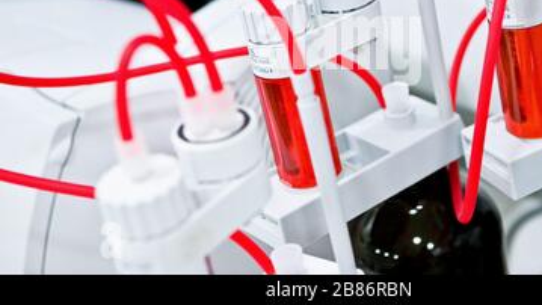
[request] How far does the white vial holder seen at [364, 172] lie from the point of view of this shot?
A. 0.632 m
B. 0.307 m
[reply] A.
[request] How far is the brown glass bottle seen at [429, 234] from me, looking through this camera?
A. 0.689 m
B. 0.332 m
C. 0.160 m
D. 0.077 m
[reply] A.
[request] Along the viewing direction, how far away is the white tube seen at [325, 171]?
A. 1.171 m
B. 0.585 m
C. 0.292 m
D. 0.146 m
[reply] B.
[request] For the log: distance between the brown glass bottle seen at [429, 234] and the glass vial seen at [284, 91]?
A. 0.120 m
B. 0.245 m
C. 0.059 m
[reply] A.
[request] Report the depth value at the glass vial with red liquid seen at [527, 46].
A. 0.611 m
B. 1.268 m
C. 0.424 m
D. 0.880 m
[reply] A.
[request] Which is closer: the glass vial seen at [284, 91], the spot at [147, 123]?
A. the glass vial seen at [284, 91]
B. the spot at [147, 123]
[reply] A.
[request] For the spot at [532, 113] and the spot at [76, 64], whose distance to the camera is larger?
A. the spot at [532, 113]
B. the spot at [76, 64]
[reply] B.
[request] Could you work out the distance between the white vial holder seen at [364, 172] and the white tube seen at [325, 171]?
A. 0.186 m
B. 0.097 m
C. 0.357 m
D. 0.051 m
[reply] D.
